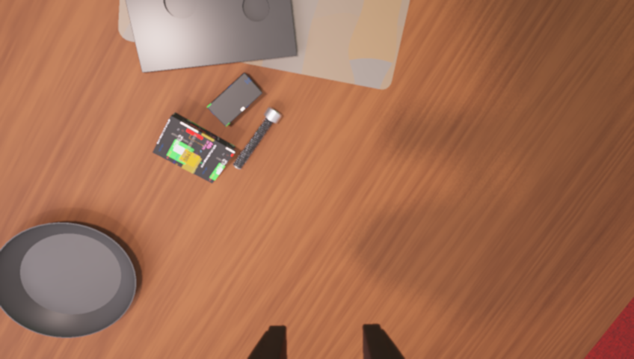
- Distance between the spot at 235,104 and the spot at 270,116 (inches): 1.6 inches
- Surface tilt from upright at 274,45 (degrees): 90 degrees
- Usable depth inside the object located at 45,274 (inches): 0.7 inches
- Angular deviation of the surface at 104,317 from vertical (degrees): 51 degrees
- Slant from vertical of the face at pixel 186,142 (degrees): 58 degrees
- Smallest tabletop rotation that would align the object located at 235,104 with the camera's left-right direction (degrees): 41 degrees
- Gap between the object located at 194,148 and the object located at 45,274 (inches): 4.1 inches
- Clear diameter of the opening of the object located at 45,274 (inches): 5.7 inches
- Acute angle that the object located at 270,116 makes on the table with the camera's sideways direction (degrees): 53 degrees
